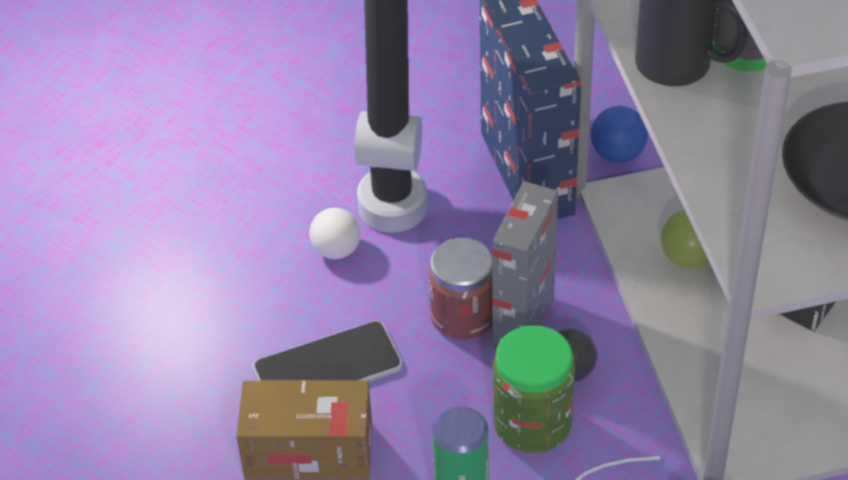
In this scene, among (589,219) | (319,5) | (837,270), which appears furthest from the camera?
(319,5)

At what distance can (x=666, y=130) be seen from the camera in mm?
1694

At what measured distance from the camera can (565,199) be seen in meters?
2.005

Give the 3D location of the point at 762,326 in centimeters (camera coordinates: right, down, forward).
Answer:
(36.1, 9.2, 190.0)

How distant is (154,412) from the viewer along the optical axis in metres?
1.865

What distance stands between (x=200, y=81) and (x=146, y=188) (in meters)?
0.186

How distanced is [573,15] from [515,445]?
675 mm

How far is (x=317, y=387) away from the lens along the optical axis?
1787mm

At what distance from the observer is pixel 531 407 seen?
1750 millimetres

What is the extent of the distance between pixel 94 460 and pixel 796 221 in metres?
0.749

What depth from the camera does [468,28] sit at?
224.7 centimetres

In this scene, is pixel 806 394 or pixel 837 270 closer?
pixel 837 270

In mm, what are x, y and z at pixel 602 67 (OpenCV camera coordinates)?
(220, -212, 2192)

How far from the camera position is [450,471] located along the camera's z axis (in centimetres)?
168.9

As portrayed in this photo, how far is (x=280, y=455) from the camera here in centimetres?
177.2

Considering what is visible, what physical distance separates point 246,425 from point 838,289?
23.26 inches

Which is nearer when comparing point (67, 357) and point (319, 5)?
point (67, 357)
